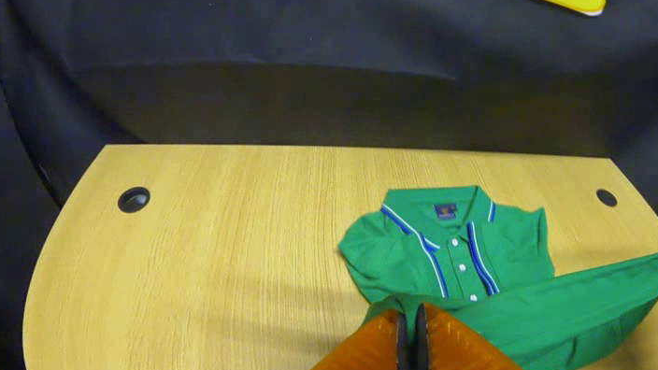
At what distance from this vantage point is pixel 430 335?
0.329 ft

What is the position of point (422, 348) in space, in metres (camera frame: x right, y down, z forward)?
(0.030, 0.068, 0.091)

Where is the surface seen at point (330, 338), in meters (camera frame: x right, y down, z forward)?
(-0.009, 0.159, 0.245)

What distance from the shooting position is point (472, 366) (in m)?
0.072

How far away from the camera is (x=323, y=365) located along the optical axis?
8.7 cm

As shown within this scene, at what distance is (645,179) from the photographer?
37.4cm

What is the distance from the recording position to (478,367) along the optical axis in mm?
71

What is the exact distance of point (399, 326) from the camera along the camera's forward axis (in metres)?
0.112

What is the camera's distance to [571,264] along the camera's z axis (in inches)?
10.78

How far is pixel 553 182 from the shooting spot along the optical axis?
391 millimetres

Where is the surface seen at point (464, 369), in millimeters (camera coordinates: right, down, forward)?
(38, 68, 72)

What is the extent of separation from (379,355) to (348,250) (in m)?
0.212

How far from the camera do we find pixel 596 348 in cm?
16.4
